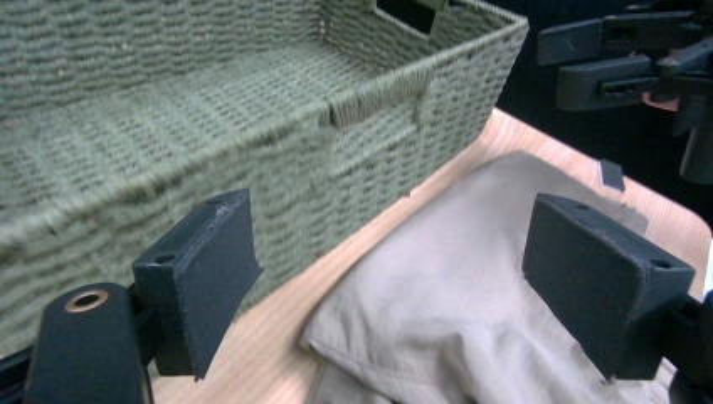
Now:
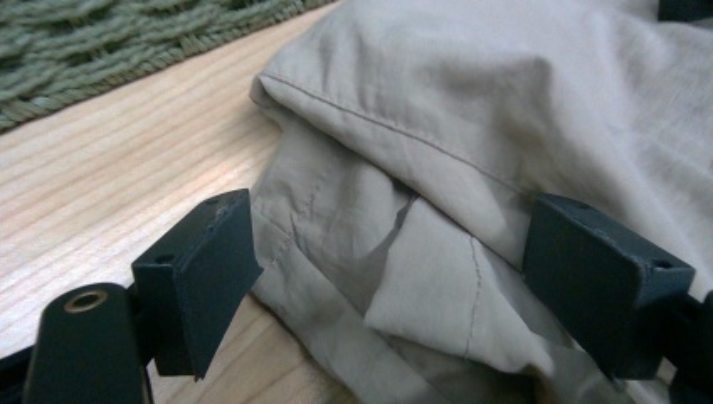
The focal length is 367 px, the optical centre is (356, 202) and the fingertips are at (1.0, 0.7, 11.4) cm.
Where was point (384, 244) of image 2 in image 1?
out of view
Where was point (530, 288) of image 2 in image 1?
out of view
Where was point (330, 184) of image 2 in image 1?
[355, 398]
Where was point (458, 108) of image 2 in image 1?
[421, 356]
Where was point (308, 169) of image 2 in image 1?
[342, 393]
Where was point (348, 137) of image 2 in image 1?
[365, 379]
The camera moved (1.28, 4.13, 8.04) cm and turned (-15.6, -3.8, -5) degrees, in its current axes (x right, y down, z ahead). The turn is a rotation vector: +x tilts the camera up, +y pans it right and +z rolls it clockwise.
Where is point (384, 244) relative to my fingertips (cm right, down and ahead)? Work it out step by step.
Same point in image 1: out of view, so can't triangulate
Depth ≈ 8.5 cm
Right of the camera = (x − centre x) × depth / focal length = (384 − 356) × 8.5 / 367 = 0.6 cm
Down from the camera = (y − centre y) × depth / focal length = (244 − 202) × 8.5 / 367 = 1.0 cm
Offset = (right, down, depth) − fingertips = (0.6, 1.0, 8.5) − (1.0, 0.7, 11.4) = (-0.4, 0.3, -2.9) cm
Between the fingers? maybe
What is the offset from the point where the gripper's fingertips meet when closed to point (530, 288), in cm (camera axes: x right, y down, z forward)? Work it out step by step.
Same point in image 1: out of view, so can't triangulate
Depth ≈ 8.6 cm
Right of the camera = (x − centre x) × depth / focal length = (530 − 356) × 8.6 / 367 = 4.1 cm
Down from the camera = (y − centre y) × depth / focal length = (288 − 202) × 8.6 / 367 = 2.0 cm
Offset = (right, down, depth) − fingertips = (4.1, 2.0, 8.6) − (1.0, 0.7, 11.4) = (3.1, 1.3, -2.8) cm
Between the fingers? maybe
